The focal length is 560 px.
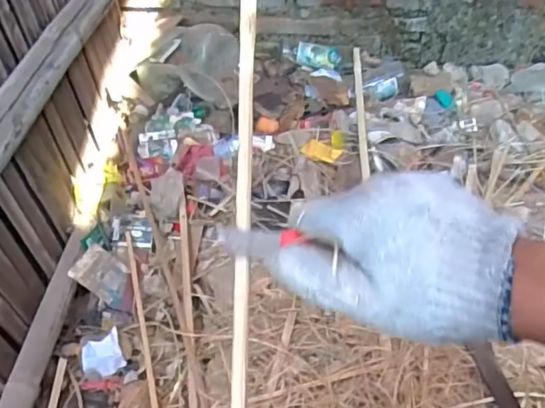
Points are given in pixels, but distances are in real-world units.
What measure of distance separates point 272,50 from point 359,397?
91.4 centimetres

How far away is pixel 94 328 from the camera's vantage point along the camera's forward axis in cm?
94.5

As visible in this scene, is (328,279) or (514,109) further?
(514,109)

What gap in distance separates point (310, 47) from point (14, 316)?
0.856 metres

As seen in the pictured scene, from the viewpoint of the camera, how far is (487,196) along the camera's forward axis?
1.064 meters

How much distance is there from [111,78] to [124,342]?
592 millimetres

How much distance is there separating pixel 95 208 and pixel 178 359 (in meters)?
0.332

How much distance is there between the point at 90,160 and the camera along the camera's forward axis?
3.749ft

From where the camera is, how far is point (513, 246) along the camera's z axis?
0.941 ft

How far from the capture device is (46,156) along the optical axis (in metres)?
0.974

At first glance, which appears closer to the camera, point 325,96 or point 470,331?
point 470,331

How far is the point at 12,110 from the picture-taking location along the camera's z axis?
0.787m

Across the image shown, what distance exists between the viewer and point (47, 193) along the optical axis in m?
0.976

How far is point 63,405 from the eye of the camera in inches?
33.90

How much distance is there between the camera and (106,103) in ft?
3.976

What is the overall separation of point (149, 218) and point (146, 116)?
267 millimetres

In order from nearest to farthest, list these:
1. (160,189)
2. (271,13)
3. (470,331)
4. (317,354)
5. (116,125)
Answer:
(470,331) → (317,354) → (160,189) → (116,125) → (271,13)

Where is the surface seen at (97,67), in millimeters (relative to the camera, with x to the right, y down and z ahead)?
(-357, -280, 1169)

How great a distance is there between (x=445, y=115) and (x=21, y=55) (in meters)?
0.871

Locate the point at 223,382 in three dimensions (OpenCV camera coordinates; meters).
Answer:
(-0.074, 0.270, 0.850)

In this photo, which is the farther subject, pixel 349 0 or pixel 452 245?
pixel 349 0

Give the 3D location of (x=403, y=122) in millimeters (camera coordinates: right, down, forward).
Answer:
(290, -181, 1219)

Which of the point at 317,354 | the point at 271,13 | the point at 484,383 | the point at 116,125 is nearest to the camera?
the point at 484,383
